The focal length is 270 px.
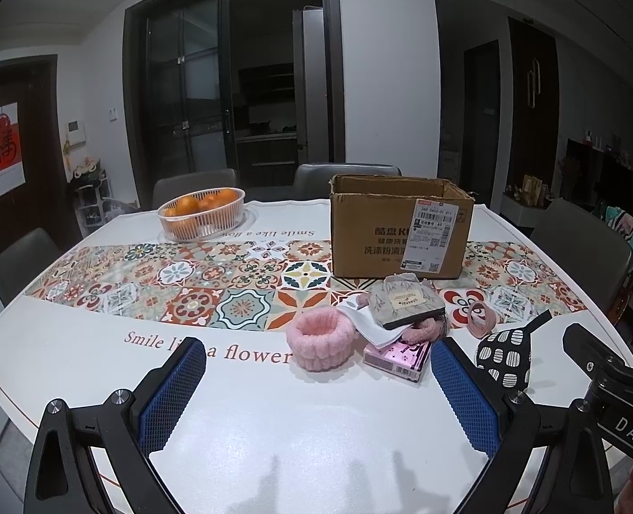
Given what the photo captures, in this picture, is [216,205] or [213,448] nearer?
[213,448]

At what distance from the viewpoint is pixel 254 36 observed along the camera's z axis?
107.42 inches

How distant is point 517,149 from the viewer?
202.8 cm

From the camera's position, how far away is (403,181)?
519mm

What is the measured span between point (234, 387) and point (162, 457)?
5.00 inches

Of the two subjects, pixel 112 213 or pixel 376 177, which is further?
pixel 112 213

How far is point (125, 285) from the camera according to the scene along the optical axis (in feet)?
1.583

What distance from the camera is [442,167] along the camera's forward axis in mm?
3348

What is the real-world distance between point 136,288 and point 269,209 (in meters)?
0.474

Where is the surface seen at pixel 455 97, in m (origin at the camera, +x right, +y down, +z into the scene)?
(1.917, -2.224, 2.964)

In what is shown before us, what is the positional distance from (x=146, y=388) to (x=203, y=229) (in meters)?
0.626

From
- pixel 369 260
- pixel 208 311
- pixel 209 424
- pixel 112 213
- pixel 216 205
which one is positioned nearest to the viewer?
pixel 209 424

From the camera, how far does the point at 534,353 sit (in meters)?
0.284

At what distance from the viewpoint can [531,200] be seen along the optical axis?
1.956 meters

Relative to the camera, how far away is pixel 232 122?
5.293 ft

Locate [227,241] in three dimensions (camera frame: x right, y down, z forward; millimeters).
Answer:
(-218, -39, 644)

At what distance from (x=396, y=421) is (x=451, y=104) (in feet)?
13.267

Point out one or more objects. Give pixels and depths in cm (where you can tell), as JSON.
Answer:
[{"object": "black-and-white patterned pouch", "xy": [504, 355], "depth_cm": 24.1}, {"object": "pink strap", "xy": [482, 317]}, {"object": "white cloth", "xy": [368, 326], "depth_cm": 32.3}, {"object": "grey pouch", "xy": [406, 304], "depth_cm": 34.4}, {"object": "table", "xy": [277, 426], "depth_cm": 24.5}, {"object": "pink packet", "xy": [399, 355], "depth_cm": 28.9}]
